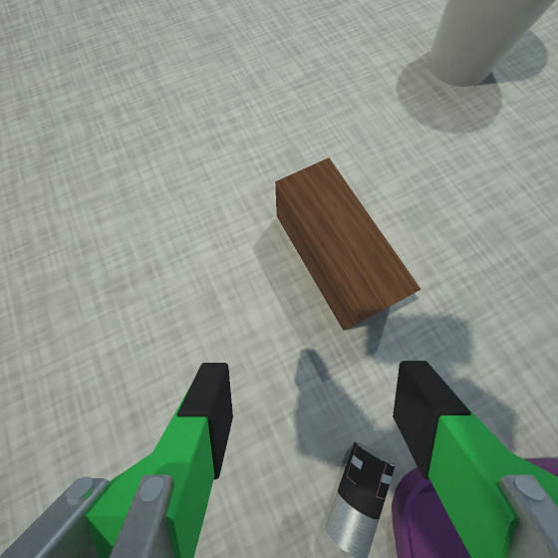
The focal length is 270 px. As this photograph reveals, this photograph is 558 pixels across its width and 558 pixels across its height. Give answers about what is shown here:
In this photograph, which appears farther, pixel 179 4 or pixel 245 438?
pixel 179 4

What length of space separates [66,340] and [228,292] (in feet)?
0.421

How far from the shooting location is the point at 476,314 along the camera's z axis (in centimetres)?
20.8

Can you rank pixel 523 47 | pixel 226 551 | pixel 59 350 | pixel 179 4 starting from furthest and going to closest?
1. pixel 179 4
2. pixel 523 47
3. pixel 59 350
4. pixel 226 551

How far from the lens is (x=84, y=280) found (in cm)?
22.0

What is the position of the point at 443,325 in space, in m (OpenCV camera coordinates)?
(0.126, 0.036, 0.206)

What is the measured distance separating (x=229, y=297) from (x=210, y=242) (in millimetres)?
51

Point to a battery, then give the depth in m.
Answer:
(360, 500), 0.153 m

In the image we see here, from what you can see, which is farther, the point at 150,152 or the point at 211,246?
the point at 150,152

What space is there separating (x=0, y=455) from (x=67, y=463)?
47 mm

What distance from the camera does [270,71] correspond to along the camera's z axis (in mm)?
285

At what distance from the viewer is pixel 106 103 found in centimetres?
27.5

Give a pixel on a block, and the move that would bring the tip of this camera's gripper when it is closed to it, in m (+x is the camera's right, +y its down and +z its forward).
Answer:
(341, 244), offset (0.028, -0.065, 0.072)

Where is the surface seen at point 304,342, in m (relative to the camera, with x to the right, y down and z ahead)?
(0.019, 0.048, 0.203)

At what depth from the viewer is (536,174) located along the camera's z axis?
243 mm

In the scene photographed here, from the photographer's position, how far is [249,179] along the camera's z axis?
246 mm

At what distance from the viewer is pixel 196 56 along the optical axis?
0.292m

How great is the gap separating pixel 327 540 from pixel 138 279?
0.225 m

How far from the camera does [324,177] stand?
189 mm

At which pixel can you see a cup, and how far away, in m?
(479, 37), 0.231 m
